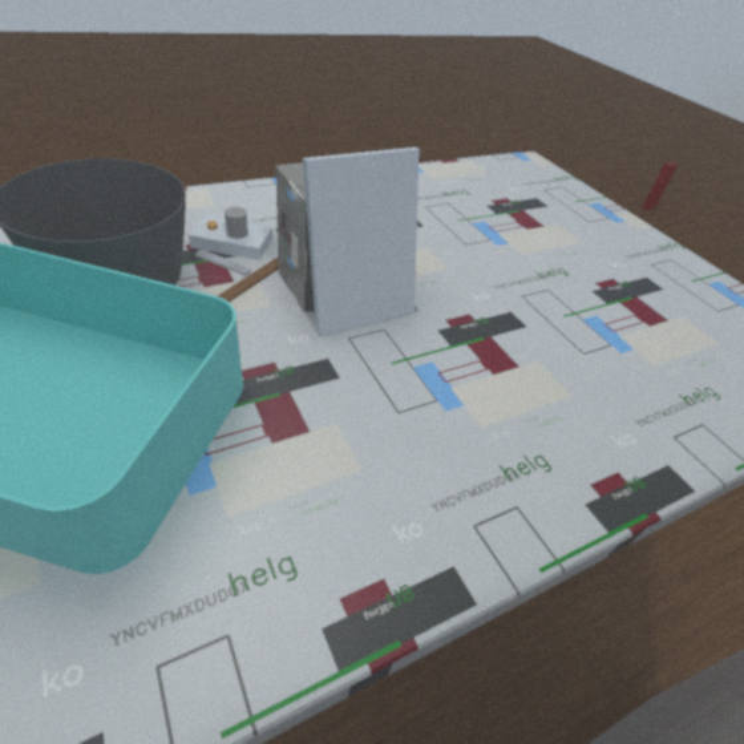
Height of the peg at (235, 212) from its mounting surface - 26 millimetres
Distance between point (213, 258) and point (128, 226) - 104 millimetres
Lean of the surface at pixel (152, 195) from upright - 11 deg
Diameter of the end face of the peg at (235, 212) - 25 millimetres
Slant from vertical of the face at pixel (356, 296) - 15 deg
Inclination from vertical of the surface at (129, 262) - 11 deg
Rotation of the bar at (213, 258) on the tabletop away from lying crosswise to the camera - 27 deg
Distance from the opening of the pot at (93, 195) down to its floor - 82 millimetres
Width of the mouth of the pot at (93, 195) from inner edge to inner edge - 162 millimetres
